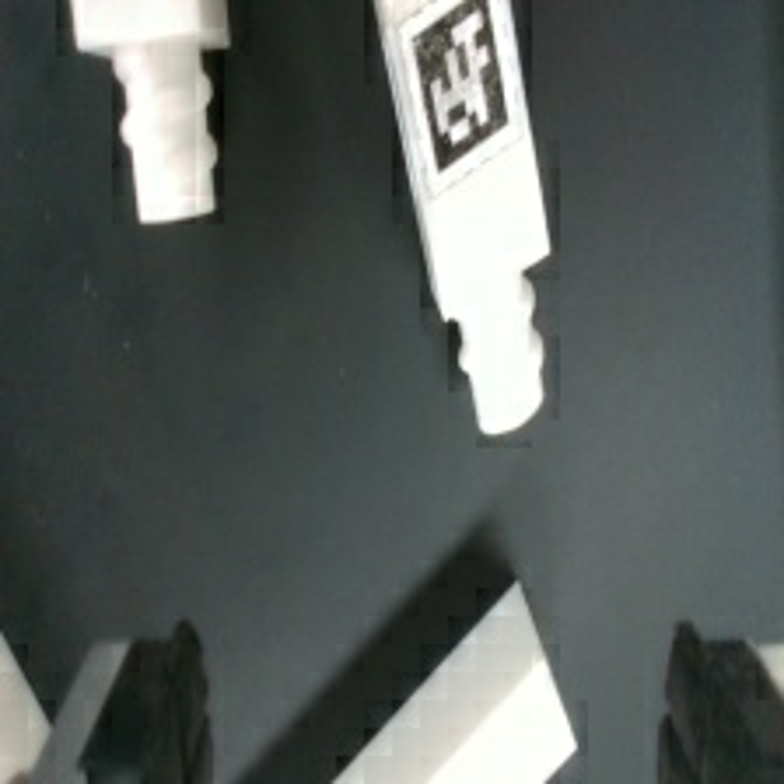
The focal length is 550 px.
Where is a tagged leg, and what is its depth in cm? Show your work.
Position in the image: (474, 194)
Edges: (418, 221), (539, 200)
Span in the image = sqrt((539 - 418)^2 + (221 - 200)^2) = 123 px
Real span ≈ 3.1 cm
Distance from the camera = focal length * real span / span in the image = 550 * 3.1 / 123 = 13.9 cm
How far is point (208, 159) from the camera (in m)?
0.147
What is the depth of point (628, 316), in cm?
18.2
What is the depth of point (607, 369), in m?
0.184
